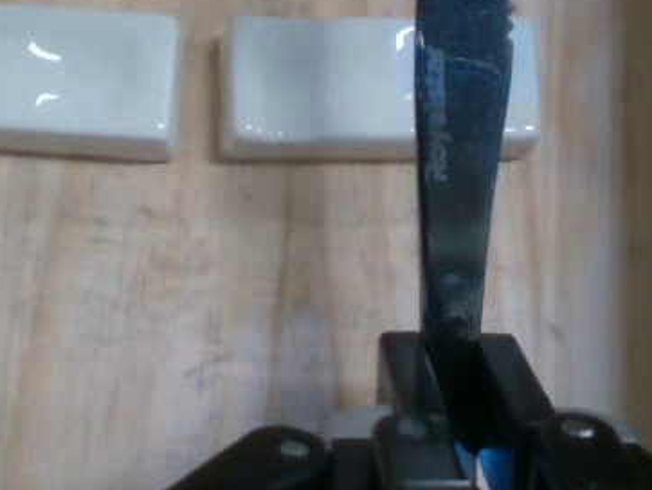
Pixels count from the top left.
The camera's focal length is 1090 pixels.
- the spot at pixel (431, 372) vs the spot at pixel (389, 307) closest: the spot at pixel (431, 372)
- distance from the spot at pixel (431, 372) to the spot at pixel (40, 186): 128 millimeters
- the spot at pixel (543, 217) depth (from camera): 272 millimeters
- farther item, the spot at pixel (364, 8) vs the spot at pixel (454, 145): the spot at pixel (364, 8)
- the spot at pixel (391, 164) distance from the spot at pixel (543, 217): 39 millimeters
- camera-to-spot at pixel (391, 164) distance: 270 millimeters
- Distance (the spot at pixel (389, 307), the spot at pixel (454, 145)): 97 millimeters
